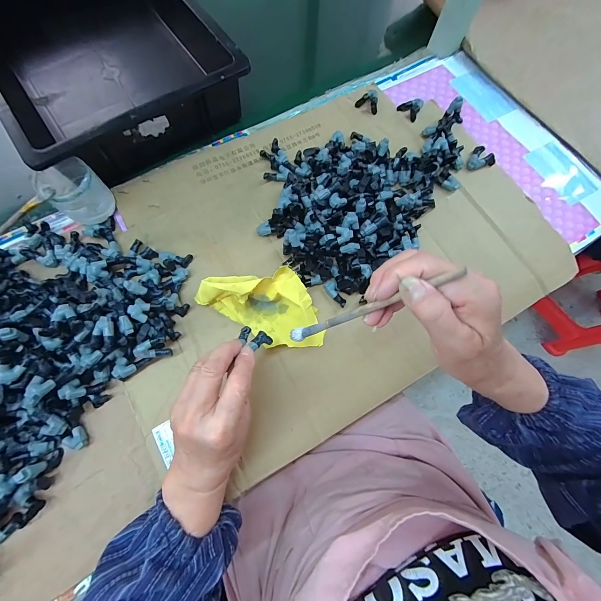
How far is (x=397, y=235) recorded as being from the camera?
1.242 ft

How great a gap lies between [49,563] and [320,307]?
0.397 m

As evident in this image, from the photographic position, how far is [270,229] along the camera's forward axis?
38.8 cm

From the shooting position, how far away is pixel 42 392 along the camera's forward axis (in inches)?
11.49

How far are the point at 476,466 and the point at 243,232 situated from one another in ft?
1.933

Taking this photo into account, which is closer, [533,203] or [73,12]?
[533,203]

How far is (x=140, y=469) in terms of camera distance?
1.037ft

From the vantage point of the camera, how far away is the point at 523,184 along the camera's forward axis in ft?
1.438

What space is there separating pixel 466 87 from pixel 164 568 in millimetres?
762

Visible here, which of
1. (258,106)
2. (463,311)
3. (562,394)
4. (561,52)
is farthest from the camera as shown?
(258,106)

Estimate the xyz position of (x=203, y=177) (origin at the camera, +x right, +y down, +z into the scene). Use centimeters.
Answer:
(-14.5, -18.5, 42.1)

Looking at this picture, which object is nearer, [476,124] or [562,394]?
[562,394]

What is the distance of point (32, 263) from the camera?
376 millimetres

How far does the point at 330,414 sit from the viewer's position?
0.344m

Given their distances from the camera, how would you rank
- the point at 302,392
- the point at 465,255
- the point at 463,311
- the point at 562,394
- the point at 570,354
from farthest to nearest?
1. the point at 570,354
2. the point at 465,255
3. the point at 302,392
4. the point at 562,394
5. the point at 463,311

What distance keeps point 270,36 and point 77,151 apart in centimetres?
69.0

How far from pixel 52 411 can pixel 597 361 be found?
1746 mm

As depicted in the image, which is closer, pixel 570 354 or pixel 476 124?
pixel 476 124

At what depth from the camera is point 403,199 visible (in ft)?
1.238

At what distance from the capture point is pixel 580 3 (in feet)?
1.839

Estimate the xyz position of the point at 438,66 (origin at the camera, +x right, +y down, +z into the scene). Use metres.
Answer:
(0.250, -0.423, 0.509)

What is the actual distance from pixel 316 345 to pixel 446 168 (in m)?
0.335

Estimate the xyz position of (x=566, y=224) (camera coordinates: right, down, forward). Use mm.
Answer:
(399, -114, 423)
